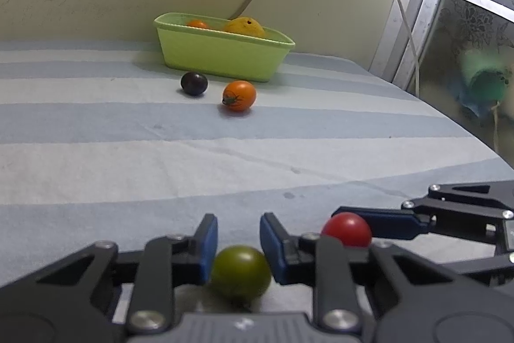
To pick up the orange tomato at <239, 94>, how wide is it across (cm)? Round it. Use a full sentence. The width across the orange tomato at <239, 94> works out to 3 centimetres.
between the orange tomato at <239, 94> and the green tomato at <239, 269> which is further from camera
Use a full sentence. Of the orange tomato at <239, 94> and the green tomato at <239, 269>, the one farther from the camera is the orange tomato.
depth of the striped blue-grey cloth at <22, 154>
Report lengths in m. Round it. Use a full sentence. In camera coordinates, the striped blue-grey cloth at <22, 154> has a depth of 0.18 metres.
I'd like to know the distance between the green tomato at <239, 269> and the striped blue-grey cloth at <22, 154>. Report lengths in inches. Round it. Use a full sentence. As the crow flies, the green tomato at <239, 269> to the striped blue-grey cloth at <22, 154> is 6 inches.
